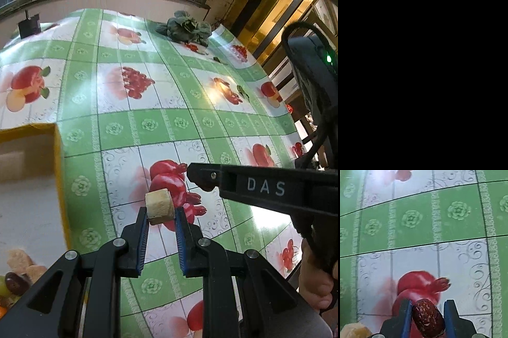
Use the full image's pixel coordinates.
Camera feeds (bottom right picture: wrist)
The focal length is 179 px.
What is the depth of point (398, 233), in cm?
18.5
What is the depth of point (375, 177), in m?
0.213
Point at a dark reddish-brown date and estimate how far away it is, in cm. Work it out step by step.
Position in the image: (427, 321)
Edge pixels: (415, 325), (440, 313)
Span in pixels = sqrt((440 - 415)^2 + (325 - 313)^2) = 28 px
Physical span: about 1.8 cm
Depth = focal length * physical span / span in pixels = 179 * 1.8 / 28 = 11.5 cm
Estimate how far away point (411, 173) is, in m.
0.195
